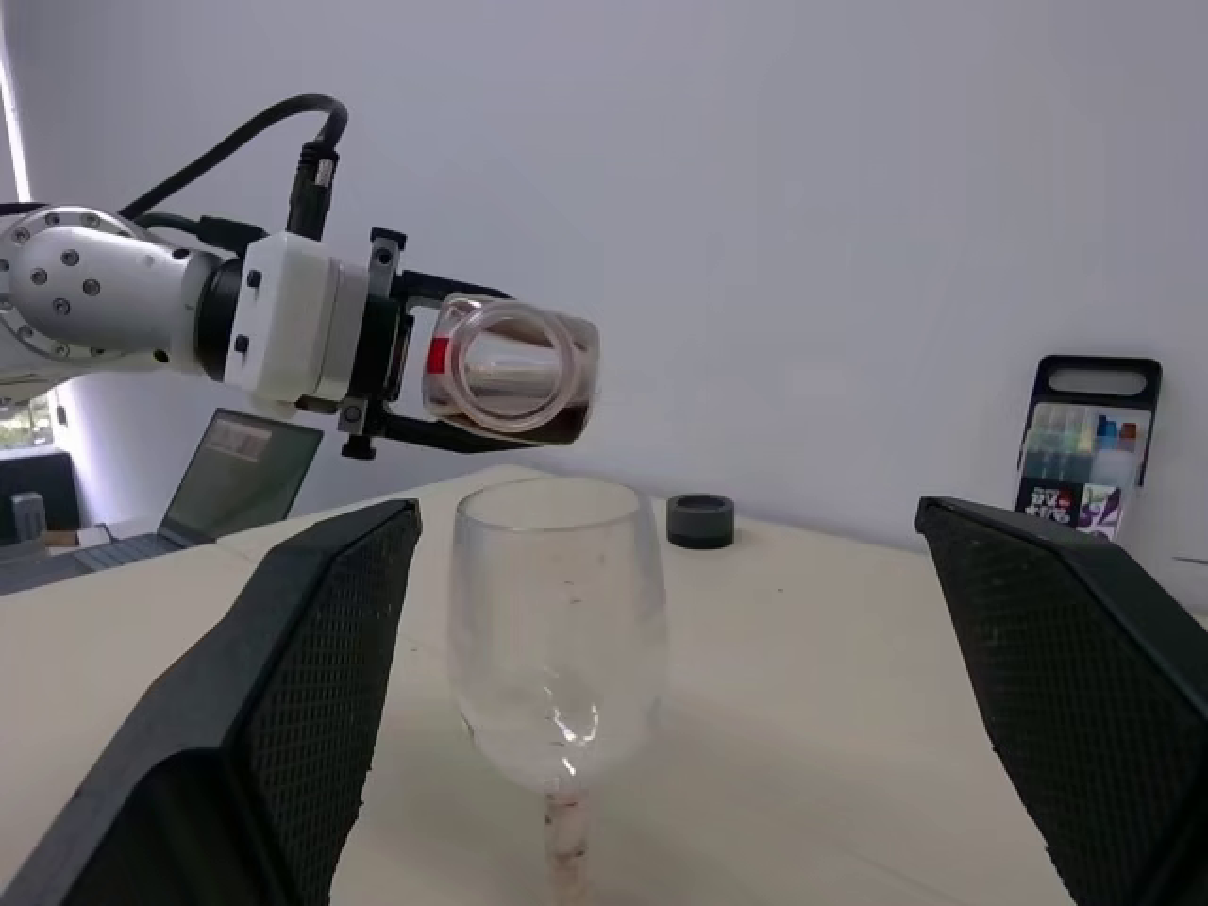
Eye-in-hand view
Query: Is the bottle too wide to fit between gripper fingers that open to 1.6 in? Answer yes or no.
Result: yes
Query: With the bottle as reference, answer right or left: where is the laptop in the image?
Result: left
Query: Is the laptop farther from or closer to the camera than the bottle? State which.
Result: farther
